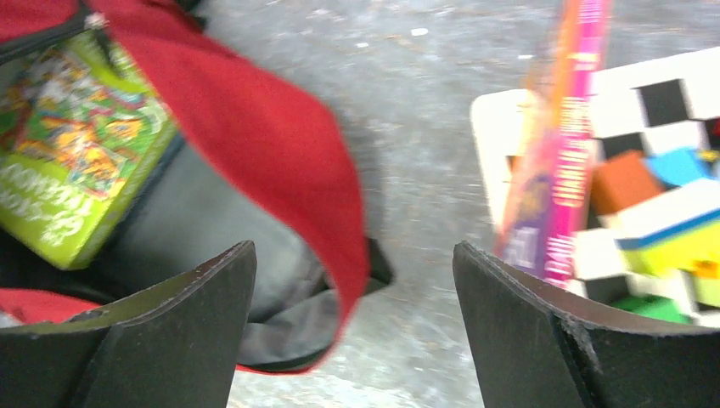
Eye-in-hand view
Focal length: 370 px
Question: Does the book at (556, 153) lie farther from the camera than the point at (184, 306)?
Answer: yes

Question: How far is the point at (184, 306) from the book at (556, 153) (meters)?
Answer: 0.185 m

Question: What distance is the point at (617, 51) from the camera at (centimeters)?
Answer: 31.0 cm

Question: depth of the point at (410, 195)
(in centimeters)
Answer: 32.7 cm

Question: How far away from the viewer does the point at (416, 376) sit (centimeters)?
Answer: 30.8 cm

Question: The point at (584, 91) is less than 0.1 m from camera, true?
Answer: no

